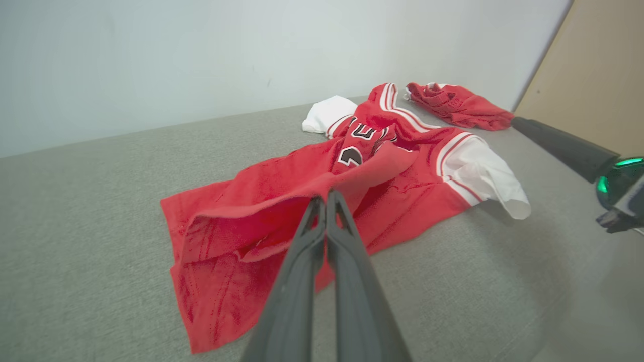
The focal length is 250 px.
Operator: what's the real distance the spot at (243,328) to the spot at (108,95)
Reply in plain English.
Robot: The vector from the spot at (243,328) to the spot at (108,95) has a length of 0.527 m.
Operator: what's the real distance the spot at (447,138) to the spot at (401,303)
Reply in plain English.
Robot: The vector from the spot at (447,138) to the spot at (401,303) has a length of 0.238 m.
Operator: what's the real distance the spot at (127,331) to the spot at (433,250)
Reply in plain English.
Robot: The vector from the spot at (127,331) to the spot at (433,250) has a length of 0.272 m.
